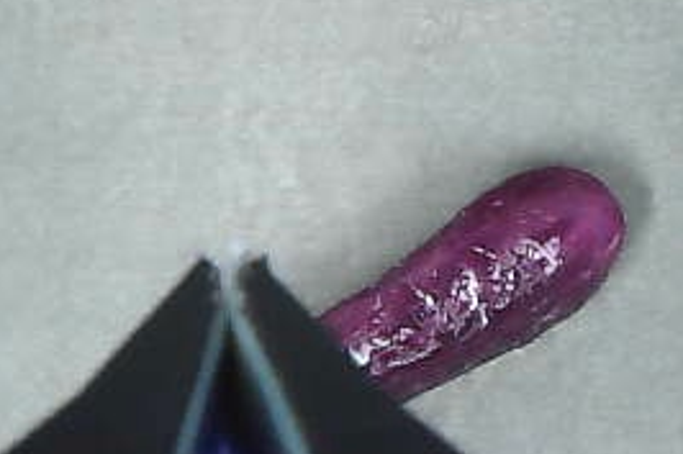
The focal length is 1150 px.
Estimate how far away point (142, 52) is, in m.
0.448
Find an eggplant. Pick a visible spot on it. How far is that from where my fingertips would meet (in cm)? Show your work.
Where the fingertips would meet: pixel (237, 283), depth ≈ 13.4 cm
Eggplant: pixel (530, 250), depth ≈ 33.3 cm
Ahead = object depth - fingertip depth = 33.3 - 13.4 = 19.9 cm
Right of the fingertips ≈ 8.4 cm
Down from the fingertips ≈ 2.9 cm
Distance = √(ahead² + right² + down²) = √(19.9² + 8.4² + 2.9²) = 21.8 cm
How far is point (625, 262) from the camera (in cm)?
36.6
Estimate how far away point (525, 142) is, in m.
0.389
